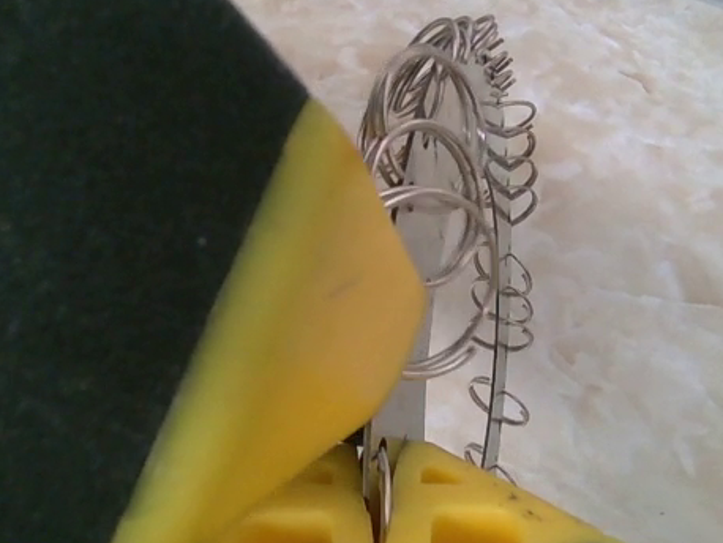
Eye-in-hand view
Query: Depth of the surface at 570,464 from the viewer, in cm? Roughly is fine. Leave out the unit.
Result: 28
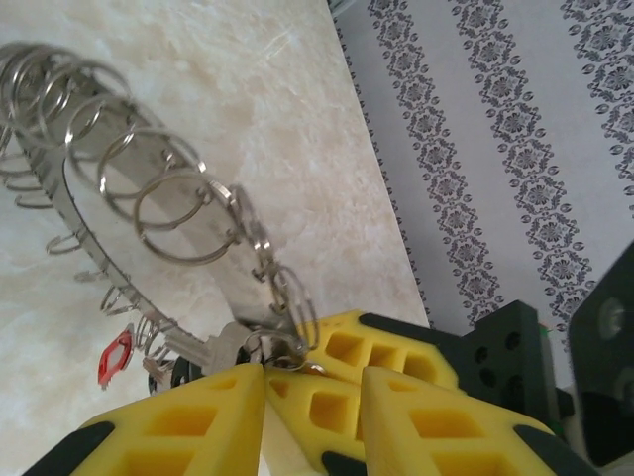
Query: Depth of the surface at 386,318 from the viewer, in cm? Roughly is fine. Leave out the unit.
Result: 13
